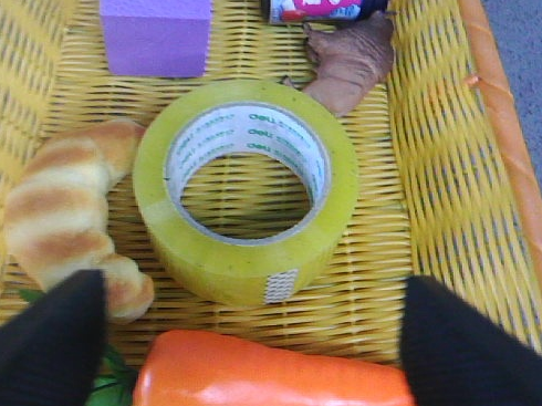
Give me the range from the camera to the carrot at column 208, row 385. 23 centimetres
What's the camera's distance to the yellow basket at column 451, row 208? 29 centimetres
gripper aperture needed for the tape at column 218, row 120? 11 centimetres
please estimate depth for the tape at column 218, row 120 29 centimetres
